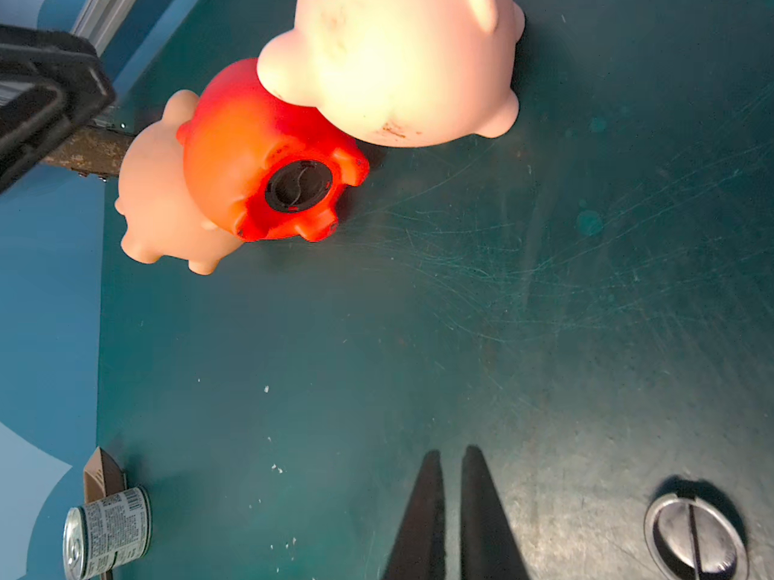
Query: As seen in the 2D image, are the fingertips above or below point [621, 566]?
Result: above
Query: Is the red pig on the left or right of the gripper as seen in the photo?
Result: left
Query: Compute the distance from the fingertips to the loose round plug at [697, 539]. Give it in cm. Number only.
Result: 14.0
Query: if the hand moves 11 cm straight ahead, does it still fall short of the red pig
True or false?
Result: true
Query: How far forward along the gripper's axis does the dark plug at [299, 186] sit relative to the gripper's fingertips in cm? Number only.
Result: 21.6
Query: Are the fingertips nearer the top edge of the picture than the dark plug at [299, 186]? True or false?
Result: false
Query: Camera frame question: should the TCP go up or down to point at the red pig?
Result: up
